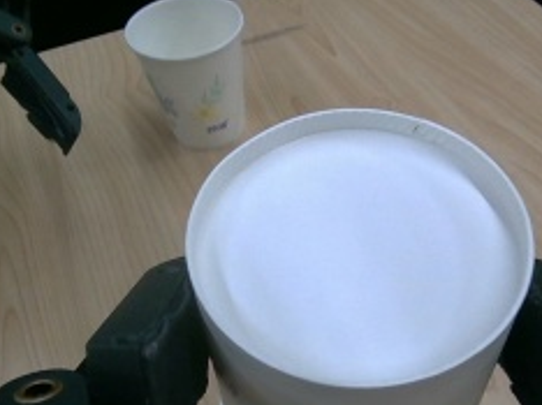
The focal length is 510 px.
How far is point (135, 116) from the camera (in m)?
0.38
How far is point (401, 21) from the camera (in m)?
0.44
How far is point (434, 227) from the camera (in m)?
0.09
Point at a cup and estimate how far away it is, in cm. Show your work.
Pixel: (184, 28)
Opposite edges: (145, 71), (242, 69)
Apparent span = sqrt((242 - 145)**2 + (71 - 69)**2) = 97 px
Physical span ~ 5.9 cm
Distance from the camera = focal length * physical span / apparent span = 510 * 5.9 / 97 = 31.0 cm
